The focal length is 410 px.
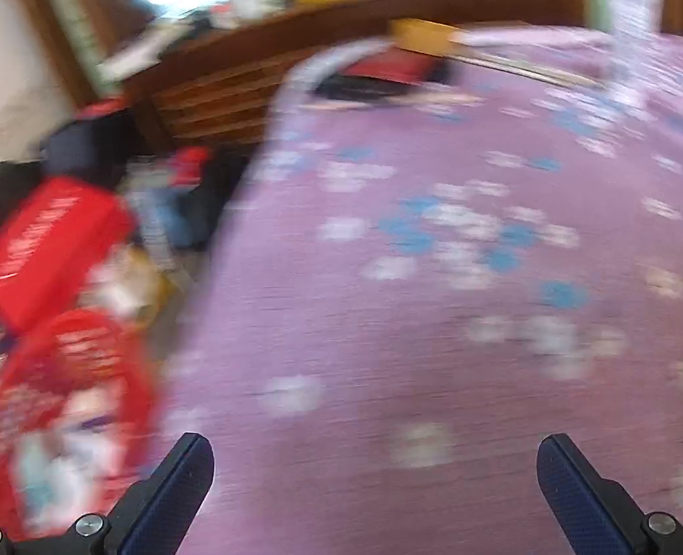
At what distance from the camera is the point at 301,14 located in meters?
0.758

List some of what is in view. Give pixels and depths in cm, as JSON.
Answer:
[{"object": "red basket", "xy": [53, 418], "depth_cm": 28.8}, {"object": "purple flowered tablecloth", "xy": [479, 312], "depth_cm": 22.4}, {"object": "red box", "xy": [47, 249], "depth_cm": 68.6}]

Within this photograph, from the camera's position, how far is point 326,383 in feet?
0.717

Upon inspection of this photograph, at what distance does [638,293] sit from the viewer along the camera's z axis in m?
0.201

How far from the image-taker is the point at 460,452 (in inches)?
6.86

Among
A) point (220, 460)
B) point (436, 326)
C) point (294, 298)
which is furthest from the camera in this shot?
point (294, 298)

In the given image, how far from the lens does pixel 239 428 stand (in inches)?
8.24

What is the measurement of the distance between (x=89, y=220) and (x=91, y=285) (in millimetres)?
132

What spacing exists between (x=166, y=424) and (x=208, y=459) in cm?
14.2

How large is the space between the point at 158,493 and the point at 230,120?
1085 millimetres

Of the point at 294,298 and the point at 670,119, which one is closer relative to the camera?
the point at 294,298

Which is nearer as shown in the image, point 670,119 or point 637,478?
point 637,478

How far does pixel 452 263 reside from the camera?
0.835 feet

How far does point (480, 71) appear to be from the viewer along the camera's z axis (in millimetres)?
468

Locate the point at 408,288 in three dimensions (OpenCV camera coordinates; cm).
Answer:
(4.1, 0.7, 25.0)

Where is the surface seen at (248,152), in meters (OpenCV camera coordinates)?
(-0.261, -0.351, 1.087)

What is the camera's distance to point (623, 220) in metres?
0.243

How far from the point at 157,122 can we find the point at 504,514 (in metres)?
1.256
